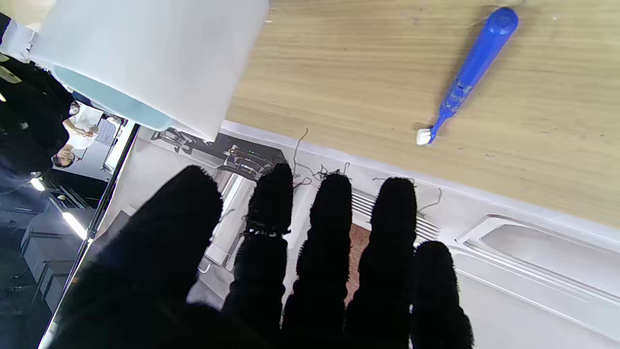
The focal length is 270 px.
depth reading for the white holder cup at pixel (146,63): 4.8 in
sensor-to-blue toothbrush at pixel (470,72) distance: 6.9 in
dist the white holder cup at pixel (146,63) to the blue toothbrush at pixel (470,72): 7.6 in
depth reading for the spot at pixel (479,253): 18.6 in
